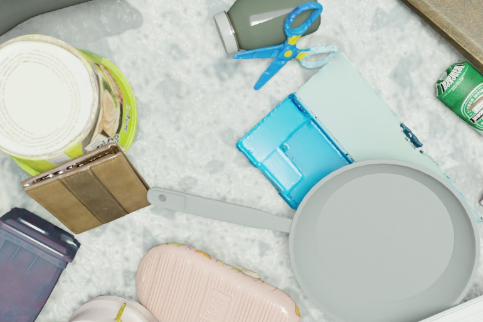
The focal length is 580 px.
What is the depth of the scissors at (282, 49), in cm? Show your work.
Edges: (235, 59), (319, 3)
True span across the view ≈ 11.1 cm
Span in the image = √((319 - 235)² + (59 - 3)²) = 101 px
Depth = focal length × true span / span in the image = 580 × 11.1 / 101 = 63.7 cm
